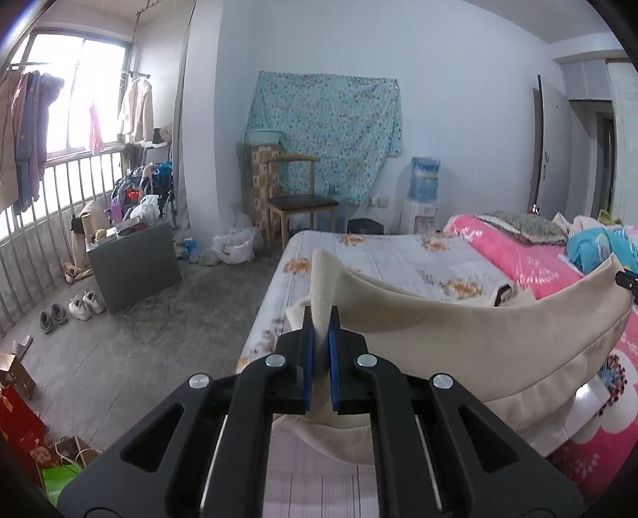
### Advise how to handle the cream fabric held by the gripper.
Grip the edges and spread it gently.

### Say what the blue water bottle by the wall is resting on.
The blue water bottle is resting on a white water dispenser.

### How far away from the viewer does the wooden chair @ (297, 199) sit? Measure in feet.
5.4 ft

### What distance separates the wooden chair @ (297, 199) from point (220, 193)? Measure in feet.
1.9 ft

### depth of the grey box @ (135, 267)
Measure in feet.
3.6 ft

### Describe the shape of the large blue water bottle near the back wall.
It is roughly cylindrical.

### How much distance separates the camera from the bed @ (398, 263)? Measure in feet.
2.0 ft

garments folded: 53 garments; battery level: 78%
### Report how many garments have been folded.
53 garments have been folded.

